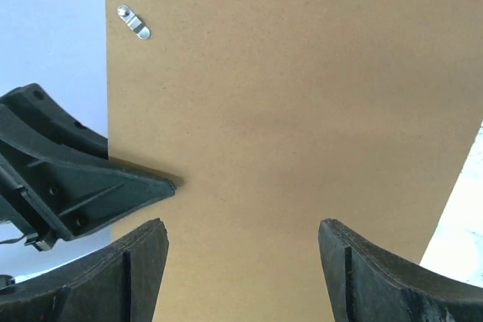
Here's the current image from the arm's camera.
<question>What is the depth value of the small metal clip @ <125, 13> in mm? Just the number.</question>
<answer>189</answer>
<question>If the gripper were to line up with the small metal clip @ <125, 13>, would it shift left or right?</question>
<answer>left</answer>
